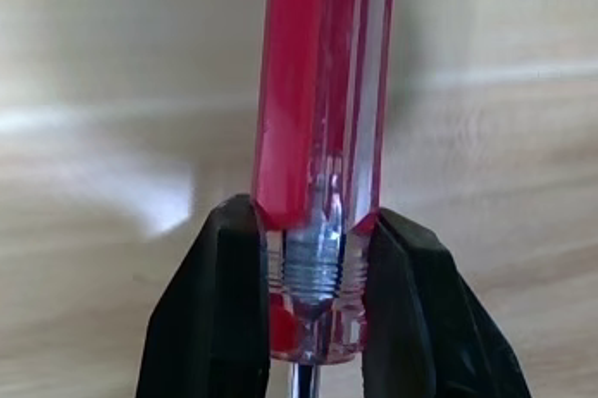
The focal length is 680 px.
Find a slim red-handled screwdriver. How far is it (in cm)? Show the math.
Position in the image: (326, 68)
Endpoints: (257, 133), (381, 142)
Size in the image = √((381 - 257)² + (142 - 133)²) = 124 px
True size ≈ 2.2 cm
Distance from the camera = focal length × true size / size in the image = 680 × 2.2 / 124 = 12.1 cm
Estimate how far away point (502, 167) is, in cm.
16.6
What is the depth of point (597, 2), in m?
0.17
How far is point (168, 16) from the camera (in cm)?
15.7
